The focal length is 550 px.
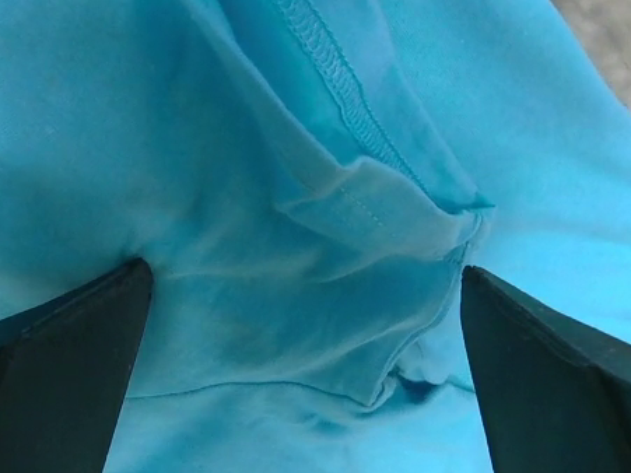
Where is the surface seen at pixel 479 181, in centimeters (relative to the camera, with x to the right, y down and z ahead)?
(4.9, -1.7, 16.3)

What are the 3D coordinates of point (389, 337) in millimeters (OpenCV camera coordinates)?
(24, 33, 178)

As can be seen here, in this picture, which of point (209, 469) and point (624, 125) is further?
point (209, 469)

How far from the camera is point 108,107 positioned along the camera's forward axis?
4.85 inches

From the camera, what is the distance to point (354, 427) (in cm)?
20.3

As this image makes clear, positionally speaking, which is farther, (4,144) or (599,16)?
(599,16)

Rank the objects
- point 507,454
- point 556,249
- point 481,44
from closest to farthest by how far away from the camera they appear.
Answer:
point 507,454, point 481,44, point 556,249

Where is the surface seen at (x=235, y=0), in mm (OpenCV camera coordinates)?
(-18, -53, 120)

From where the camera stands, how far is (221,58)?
0.125m

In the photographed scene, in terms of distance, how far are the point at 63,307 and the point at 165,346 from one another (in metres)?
0.054

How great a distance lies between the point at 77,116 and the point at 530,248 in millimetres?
145

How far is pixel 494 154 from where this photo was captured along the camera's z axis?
161 mm

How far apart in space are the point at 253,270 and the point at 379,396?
7.4 centimetres

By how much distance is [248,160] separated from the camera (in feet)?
0.458

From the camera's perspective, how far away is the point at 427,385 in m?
0.203

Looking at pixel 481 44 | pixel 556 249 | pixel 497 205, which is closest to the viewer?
pixel 481 44

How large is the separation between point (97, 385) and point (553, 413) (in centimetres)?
9.2

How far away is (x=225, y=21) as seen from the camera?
0.122 m

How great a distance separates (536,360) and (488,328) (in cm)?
2.8

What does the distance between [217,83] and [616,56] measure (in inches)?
5.03

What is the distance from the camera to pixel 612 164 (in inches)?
6.98

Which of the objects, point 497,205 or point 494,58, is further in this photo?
point 497,205

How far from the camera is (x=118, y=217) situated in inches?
5.33
